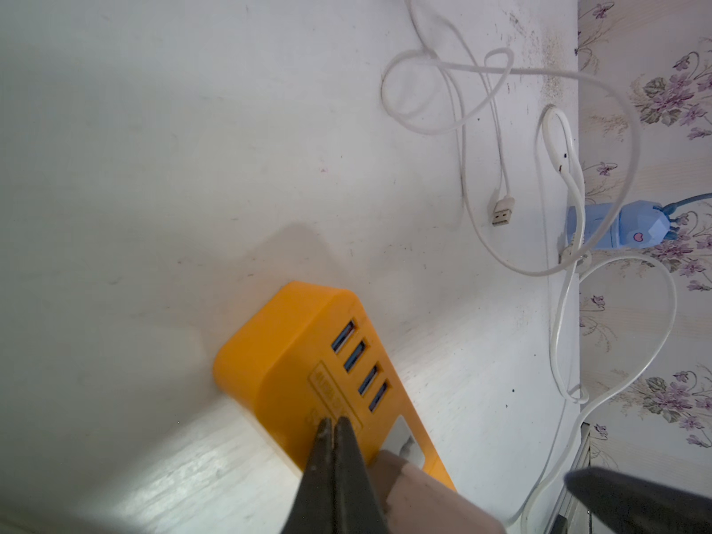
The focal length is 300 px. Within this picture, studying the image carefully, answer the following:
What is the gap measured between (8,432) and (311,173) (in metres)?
0.12

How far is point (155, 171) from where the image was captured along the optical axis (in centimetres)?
8.7

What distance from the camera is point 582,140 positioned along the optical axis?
0.56 meters

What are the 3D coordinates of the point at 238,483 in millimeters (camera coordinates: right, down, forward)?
(-44, 75, 109)

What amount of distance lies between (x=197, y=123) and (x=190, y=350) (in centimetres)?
7.0

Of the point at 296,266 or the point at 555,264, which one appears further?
the point at 555,264

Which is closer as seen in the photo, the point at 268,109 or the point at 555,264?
the point at 268,109

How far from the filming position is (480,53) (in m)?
0.24

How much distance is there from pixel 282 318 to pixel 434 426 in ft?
0.51

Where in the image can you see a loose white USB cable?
(500,138)

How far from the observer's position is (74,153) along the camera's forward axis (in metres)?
0.07

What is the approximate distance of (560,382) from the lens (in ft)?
1.39

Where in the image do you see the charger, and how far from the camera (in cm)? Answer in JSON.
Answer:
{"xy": [423, 499], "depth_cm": 9.8}

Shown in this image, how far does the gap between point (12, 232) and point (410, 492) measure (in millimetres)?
131

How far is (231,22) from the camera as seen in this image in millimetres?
101

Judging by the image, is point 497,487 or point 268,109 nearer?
point 268,109

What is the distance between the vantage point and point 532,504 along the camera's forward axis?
0.35 metres

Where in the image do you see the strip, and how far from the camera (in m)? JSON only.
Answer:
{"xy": [284, 360], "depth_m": 0.088}

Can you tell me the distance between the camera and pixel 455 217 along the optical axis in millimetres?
217

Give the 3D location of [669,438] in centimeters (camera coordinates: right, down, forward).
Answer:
(53.7, 27.5, 55.3)
